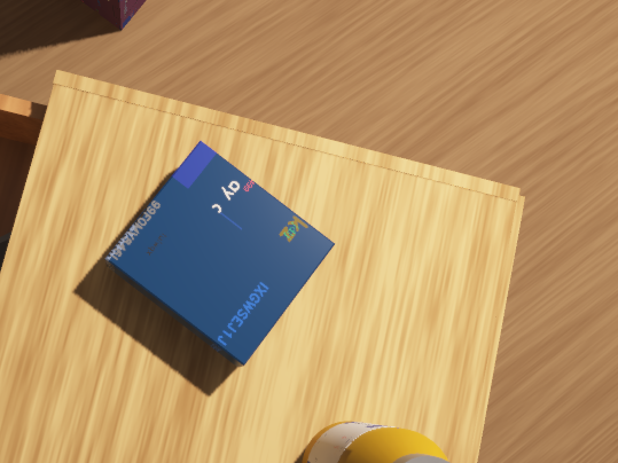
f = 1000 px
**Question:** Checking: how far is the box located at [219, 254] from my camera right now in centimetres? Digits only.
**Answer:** 45.8

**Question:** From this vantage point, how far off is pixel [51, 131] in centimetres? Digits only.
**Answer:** 48.5

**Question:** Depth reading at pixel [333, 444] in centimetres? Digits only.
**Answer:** 43.0

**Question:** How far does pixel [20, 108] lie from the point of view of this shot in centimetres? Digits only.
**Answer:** 50.8

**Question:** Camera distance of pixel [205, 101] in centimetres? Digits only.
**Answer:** 69.9

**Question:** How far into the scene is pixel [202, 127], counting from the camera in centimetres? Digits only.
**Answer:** 49.8

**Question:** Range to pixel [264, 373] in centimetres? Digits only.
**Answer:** 48.4

